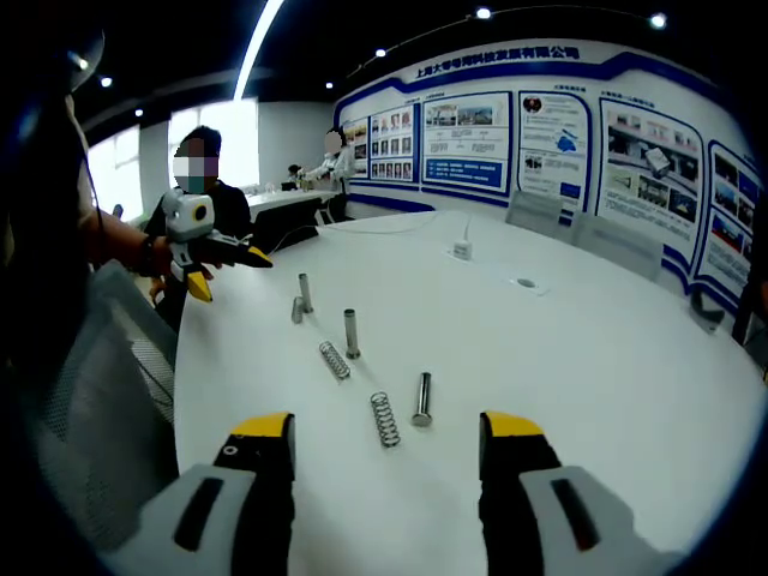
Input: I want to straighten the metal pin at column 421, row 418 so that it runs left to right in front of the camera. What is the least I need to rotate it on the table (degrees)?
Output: 83
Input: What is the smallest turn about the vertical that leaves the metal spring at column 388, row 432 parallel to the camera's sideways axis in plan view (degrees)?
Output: 77
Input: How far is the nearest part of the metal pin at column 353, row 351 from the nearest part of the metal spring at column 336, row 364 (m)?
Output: 0.01
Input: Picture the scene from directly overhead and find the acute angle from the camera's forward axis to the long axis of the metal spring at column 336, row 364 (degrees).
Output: 35
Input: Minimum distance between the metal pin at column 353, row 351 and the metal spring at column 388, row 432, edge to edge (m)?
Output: 0.06
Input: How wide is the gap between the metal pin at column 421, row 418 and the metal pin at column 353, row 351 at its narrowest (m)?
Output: 0.08
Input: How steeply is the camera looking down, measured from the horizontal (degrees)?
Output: 26
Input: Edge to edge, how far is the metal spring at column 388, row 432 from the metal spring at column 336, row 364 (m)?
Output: 0.04
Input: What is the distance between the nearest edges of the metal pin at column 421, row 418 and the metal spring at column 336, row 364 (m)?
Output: 0.07
